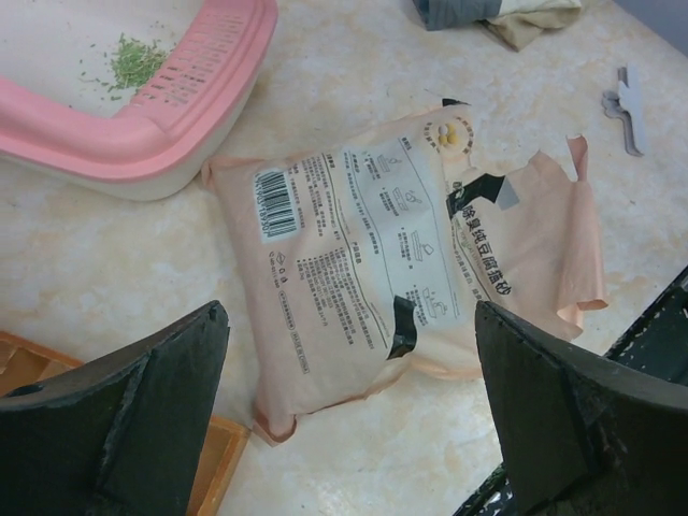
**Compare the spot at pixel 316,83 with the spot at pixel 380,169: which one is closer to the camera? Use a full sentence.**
From the camera's viewpoint, the closer of the spot at pixel 316,83 and the spot at pixel 380,169 is the spot at pixel 380,169.

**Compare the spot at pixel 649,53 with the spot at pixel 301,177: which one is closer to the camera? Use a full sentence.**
From the camera's viewpoint, the closer of the spot at pixel 649,53 and the spot at pixel 301,177 is the spot at pixel 301,177.

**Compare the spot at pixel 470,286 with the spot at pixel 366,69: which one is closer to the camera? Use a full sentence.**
From the camera's viewpoint, the closer of the spot at pixel 470,286 and the spot at pixel 366,69 is the spot at pixel 470,286.

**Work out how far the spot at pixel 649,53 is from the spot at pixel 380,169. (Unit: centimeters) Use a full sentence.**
From the spot at pixel 649,53 to the spot at pixel 380,169 it is 50.0 cm.

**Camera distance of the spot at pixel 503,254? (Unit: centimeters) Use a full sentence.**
From where the picture was taken, the spot at pixel 503,254 is about 34.4 cm away.

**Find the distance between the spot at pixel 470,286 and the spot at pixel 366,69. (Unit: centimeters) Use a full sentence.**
The direct distance between the spot at pixel 470,286 and the spot at pixel 366,69 works out to 30.4 cm.

